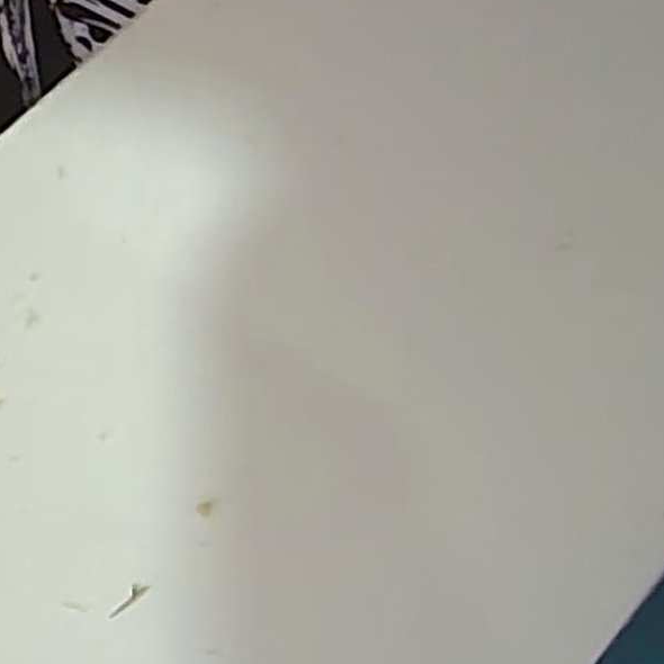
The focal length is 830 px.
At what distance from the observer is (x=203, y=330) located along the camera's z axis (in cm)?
16.2

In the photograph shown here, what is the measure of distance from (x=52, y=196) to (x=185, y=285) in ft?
0.113

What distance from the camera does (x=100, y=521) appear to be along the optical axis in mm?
147

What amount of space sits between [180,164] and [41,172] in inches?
1.11

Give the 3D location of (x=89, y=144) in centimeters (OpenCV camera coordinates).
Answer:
(-4.9, -3.7, 18.0)

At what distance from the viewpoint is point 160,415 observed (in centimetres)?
15.4

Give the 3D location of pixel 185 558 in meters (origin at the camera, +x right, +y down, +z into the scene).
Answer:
(-0.026, 0.041, 0.145)

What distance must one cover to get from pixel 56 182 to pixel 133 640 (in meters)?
0.093

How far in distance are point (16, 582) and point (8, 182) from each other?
8.1 cm

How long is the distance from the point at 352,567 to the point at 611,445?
0.055 m

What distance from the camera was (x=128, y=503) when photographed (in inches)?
5.83

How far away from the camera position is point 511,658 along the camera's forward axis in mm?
137

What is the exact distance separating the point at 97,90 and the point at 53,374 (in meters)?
0.063

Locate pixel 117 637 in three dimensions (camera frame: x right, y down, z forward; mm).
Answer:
(-37, 53, 139)

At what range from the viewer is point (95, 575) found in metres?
0.144

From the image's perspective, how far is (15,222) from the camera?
173mm

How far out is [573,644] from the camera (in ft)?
0.447

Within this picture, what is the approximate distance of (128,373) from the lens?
0.159 m
